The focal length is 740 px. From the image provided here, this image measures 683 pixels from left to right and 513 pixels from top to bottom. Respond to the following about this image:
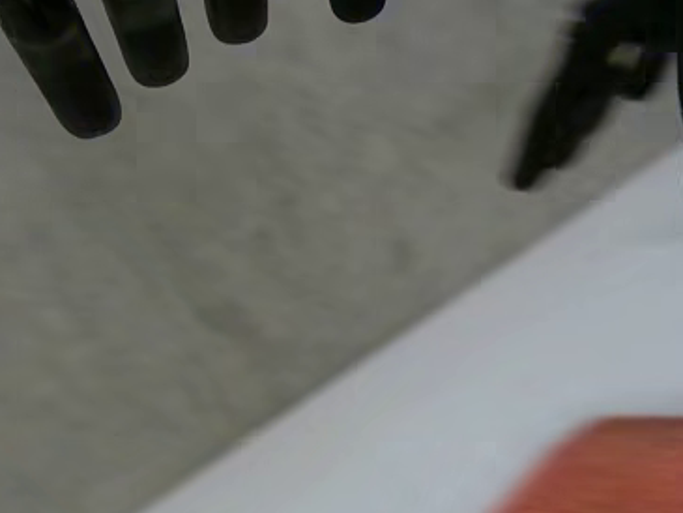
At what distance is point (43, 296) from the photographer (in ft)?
1.99

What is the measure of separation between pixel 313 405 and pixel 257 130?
256mm

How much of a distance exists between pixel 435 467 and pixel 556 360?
0.378ft

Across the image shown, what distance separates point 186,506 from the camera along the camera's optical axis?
58.0 centimetres

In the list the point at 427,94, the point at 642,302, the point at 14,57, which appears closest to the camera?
the point at 642,302

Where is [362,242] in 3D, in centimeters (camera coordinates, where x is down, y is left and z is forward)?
(-1.3, -2.1, 71.8)

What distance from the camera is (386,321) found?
724mm

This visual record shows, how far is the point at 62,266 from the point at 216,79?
8.33 inches

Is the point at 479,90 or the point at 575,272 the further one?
the point at 479,90

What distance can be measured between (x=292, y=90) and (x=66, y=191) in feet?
0.73

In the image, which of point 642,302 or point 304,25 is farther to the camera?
point 304,25

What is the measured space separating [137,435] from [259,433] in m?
0.11

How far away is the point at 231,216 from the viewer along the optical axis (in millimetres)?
671

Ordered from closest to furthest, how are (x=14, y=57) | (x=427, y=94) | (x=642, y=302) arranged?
1. (x=642, y=302)
2. (x=14, y=57)
3. (x=427, y=94)

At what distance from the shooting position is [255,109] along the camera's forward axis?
68.4 centimetres

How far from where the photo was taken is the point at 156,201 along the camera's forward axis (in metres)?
0.65

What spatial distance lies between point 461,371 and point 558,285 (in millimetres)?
132

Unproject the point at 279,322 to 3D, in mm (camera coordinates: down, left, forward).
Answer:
(62, 57, 682)

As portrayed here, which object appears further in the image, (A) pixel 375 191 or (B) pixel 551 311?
(A) pixel 375 191

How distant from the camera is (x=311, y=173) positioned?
0.70 metres

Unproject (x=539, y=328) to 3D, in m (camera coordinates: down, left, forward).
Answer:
(0.054, -0.149, 0.544)

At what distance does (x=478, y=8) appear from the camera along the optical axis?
30.80 inches

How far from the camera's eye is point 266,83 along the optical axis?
689 millimetres
